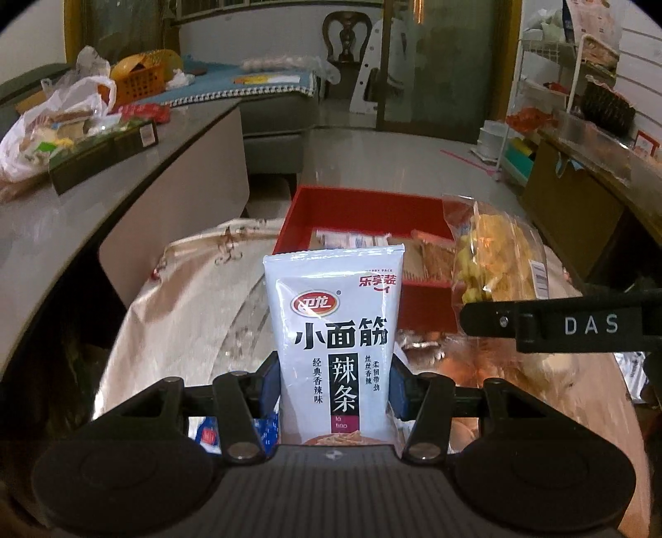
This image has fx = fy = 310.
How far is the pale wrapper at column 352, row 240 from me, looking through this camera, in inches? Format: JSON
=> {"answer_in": 15.7}
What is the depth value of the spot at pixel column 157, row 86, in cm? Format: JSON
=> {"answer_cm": 77.0}
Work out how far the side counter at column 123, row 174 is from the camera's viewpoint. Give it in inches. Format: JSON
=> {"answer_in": 12.6}
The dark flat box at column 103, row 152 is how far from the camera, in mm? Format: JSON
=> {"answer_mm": 321}
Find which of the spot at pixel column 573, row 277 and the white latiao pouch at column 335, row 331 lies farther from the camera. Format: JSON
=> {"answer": "spot at pixel column 573, row 277"}
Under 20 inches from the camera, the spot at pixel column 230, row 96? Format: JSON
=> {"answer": false}
